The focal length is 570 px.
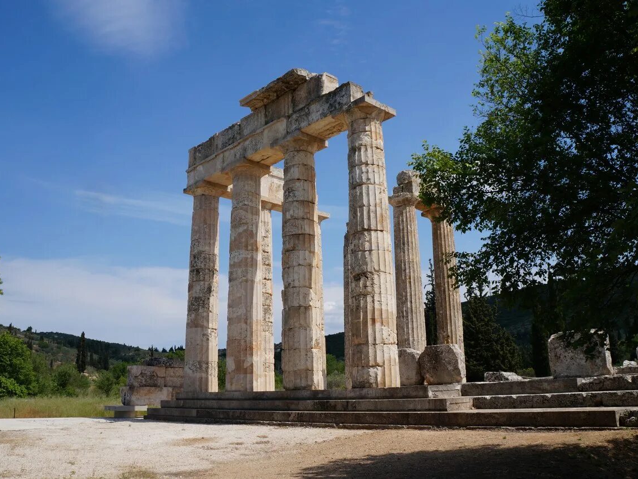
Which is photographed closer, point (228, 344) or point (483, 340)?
point (228, 344)

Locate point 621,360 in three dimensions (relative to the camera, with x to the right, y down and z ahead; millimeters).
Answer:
(17449, 6952, 33135)

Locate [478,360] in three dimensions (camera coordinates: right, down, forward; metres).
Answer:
(8.94, 6.77, 32.15)

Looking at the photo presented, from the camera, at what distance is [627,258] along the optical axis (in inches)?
239

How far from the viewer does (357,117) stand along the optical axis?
1526 centimetres

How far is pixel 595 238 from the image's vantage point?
7.64m

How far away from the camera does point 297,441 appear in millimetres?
10363

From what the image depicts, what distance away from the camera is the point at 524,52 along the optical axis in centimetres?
1414

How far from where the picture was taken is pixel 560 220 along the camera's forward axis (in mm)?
7569

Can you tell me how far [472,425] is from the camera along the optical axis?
33.2 ft

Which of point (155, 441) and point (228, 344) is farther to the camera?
point (228, 344)

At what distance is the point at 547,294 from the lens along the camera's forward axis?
884cm

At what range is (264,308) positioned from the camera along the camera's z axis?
20601 millimetres

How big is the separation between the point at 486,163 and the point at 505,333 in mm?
29230

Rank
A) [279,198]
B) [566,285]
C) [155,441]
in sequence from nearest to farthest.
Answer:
[566,285] → [155,441] → [279,198]

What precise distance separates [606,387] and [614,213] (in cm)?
530

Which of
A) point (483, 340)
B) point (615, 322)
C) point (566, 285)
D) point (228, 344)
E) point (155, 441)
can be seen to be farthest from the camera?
point (483, 340)

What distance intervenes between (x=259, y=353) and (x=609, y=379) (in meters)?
10.3

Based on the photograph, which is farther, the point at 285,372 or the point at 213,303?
the point at 213,303

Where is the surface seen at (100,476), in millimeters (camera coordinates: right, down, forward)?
(-2810, 3047, 7304)

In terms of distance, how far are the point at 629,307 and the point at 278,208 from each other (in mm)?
17889

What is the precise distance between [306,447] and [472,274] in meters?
4.06

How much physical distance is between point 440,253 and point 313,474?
15.1 m
